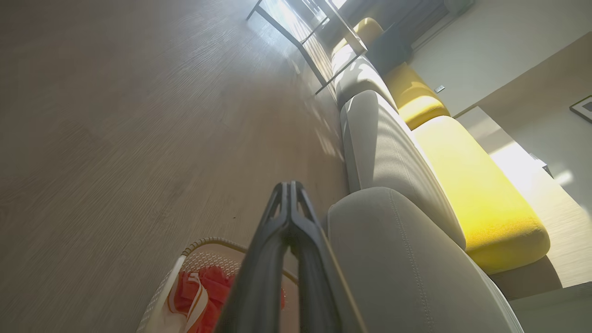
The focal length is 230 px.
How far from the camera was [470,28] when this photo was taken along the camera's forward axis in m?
2.159

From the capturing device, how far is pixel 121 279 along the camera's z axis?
37.6cm

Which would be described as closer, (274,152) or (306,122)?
(274,152)

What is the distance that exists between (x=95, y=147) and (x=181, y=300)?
352 mm

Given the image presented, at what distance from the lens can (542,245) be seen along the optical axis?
0.975m

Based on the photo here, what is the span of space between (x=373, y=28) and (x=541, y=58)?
131.7 cm

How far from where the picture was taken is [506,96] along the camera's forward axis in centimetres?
171.7

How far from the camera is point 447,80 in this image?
203.2cm

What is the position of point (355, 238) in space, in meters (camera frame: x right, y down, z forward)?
(0.159, 0.211, 0.588)

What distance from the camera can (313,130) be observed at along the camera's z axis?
1.186 metres

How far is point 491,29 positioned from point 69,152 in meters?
2.970

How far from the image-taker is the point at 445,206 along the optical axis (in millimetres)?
967

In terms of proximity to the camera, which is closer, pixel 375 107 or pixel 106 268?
pixel 106 268

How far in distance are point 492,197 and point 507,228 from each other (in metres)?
0.170

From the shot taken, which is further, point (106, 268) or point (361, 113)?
point (361, 113)

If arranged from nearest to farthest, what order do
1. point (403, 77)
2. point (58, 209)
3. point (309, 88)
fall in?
point (58, 209)
point (309, 88)
point (403, 77)

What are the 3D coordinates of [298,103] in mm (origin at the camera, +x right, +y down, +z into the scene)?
(18, -298, 1235)

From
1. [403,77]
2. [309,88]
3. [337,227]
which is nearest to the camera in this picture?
[337,227]

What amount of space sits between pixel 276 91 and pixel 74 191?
90.1cm

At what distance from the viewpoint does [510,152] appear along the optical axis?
4.887 feet

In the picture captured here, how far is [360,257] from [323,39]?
2324mm

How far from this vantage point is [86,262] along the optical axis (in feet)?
1.158

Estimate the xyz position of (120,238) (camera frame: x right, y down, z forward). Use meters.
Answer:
(-0.322, 0.149, 0.405)
